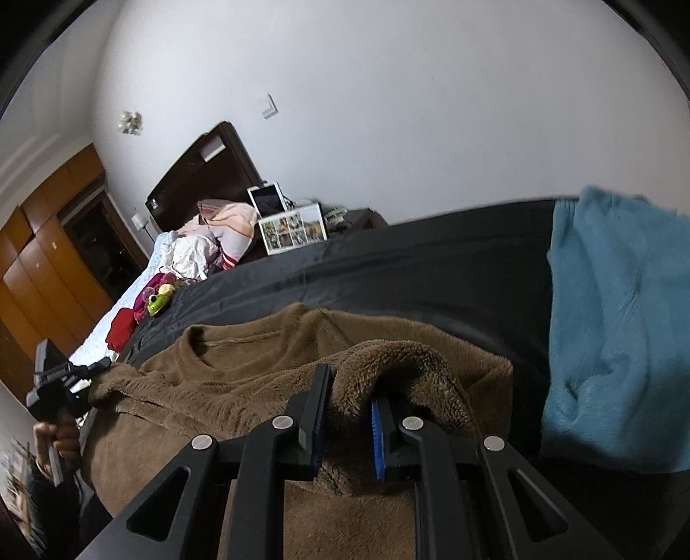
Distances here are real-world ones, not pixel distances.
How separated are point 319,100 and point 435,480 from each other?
1028 mm

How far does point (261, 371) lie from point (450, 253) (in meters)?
0.25

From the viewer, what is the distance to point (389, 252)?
13.66 inches

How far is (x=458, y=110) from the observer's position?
57.3 cm

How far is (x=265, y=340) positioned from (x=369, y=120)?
796 mm

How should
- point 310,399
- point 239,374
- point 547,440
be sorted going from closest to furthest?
point 310,399
point 547,440
point 239,374

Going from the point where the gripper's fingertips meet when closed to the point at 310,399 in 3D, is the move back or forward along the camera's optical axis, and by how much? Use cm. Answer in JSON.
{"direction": "back", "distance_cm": 3.5}

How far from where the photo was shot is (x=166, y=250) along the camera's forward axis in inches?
52.64

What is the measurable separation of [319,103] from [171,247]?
122.8cm

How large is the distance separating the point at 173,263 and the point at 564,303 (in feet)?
5.59

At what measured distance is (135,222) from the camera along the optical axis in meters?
1.94

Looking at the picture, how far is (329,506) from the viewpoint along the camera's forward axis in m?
0.13

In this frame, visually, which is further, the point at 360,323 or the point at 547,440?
the point at 360,323

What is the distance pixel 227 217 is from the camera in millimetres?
1153

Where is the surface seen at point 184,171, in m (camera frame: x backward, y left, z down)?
(-1.280, 1.030, -0.840)

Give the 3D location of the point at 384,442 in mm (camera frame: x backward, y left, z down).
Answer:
(-75, -11, 43)

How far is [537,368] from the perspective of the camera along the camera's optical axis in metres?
0.16

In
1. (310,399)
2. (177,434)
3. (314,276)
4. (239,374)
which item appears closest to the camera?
(310,399)

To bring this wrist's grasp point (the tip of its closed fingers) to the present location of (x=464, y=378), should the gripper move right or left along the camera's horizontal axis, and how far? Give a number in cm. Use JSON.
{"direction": "right", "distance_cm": 7.8}

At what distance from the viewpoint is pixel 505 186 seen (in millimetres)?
674

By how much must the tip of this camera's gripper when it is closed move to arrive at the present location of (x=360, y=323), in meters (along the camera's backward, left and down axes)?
(-0.119, -0.009, -0.019)

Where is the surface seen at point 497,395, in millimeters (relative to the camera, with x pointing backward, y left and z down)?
(-146, -95, 58)

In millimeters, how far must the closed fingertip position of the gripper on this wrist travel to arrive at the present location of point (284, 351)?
149

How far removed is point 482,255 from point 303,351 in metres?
0.22

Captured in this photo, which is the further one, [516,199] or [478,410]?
[516,199]

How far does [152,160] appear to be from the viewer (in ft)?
4.56
